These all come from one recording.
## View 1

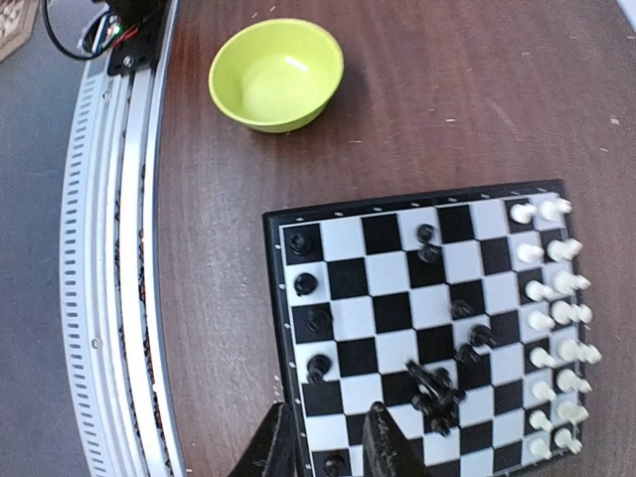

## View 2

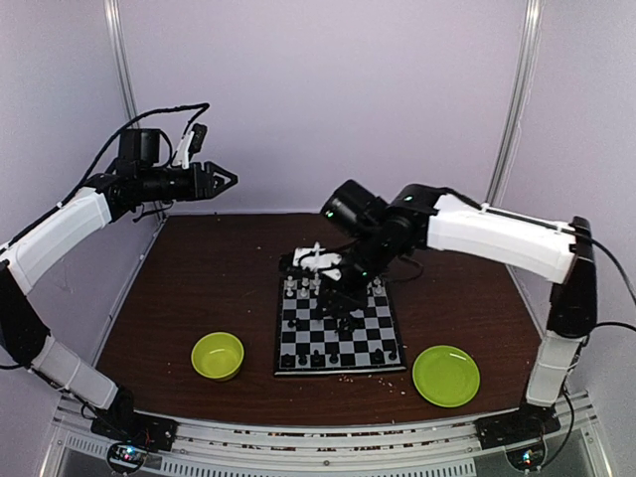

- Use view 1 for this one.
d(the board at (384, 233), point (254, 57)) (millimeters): 203
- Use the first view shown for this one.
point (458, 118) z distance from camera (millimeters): 295
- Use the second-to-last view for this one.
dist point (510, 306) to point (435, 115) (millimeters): 187
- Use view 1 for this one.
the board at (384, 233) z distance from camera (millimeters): 266
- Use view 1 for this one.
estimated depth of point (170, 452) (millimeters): 260
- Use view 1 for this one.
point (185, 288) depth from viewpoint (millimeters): 283
